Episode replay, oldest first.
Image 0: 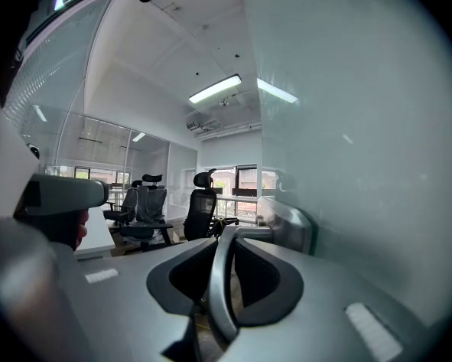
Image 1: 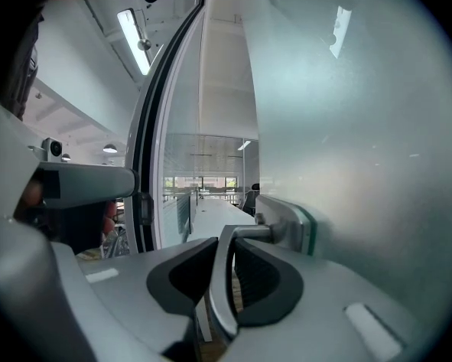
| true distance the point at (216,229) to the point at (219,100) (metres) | 3.44 |
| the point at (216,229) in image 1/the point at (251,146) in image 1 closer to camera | point at (216,229) in image 1 |
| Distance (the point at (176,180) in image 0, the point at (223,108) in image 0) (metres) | 2.97 |
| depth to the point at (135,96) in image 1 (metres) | 2.41 |
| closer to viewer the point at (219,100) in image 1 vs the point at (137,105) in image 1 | point at (137,105) in image 1 |
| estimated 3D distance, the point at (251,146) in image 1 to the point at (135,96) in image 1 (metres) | 3.79 |
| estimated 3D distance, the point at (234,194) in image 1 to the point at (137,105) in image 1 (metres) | 3.15 |
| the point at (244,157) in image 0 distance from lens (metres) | 3.74 |
